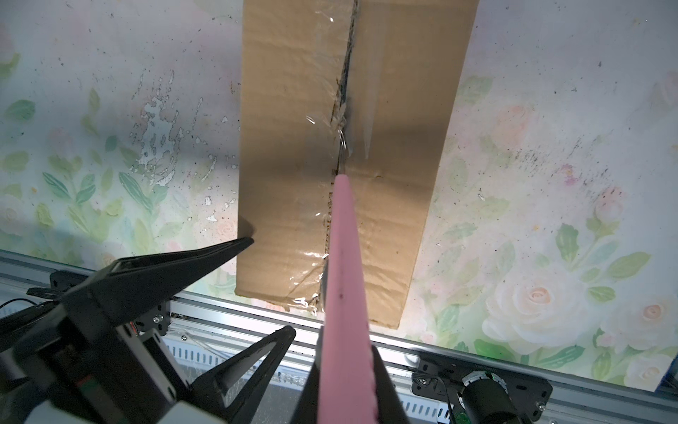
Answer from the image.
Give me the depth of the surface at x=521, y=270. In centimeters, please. 33.0 cm.
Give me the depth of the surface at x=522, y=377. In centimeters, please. 36.0 cm.
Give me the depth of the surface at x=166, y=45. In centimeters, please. 30.3 cm.
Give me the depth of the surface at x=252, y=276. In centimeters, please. 17.5 cm.
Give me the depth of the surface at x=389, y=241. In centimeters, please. 16.4 cm.
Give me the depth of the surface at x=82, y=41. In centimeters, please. 31.1 cm.
